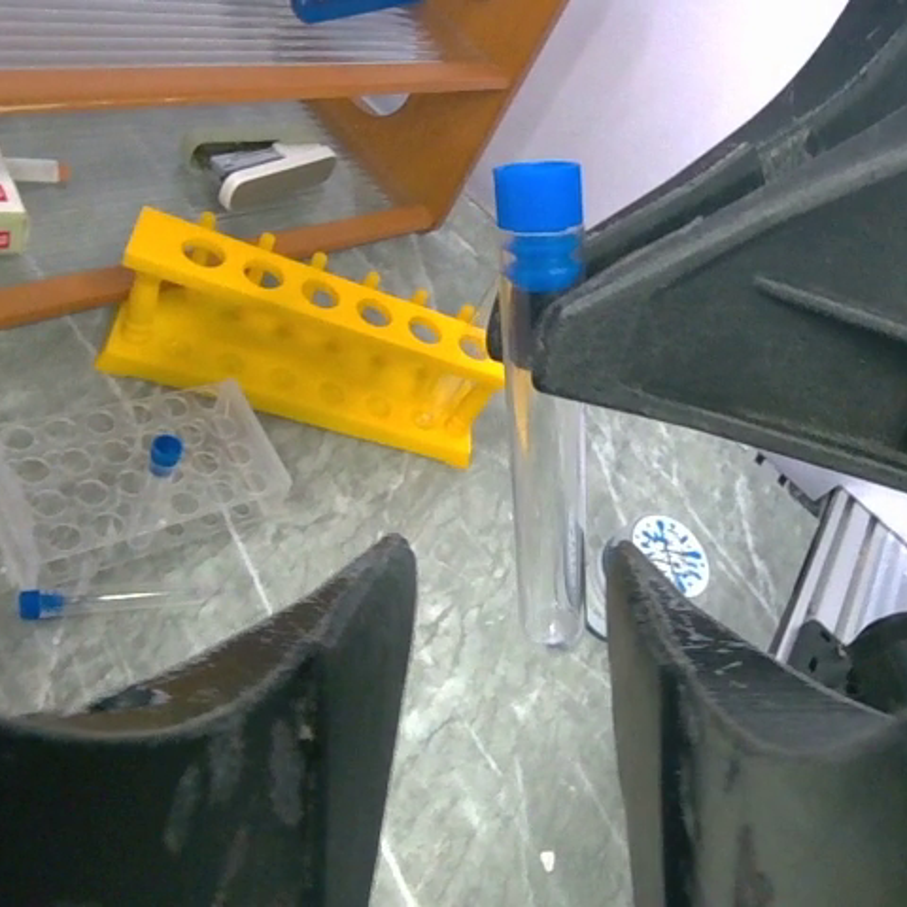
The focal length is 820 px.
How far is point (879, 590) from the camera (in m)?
0.728
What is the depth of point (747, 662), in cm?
9.0
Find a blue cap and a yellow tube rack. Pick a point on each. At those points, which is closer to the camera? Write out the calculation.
Blue cap: at (541, 184), depth ~ 11.2 cm
Yellow tube rack: at (257, 293), depth ~ 43.2 cm
Comparison: 11.2 < 43.2
Closer to the camera: blue cap
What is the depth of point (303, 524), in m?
0.475
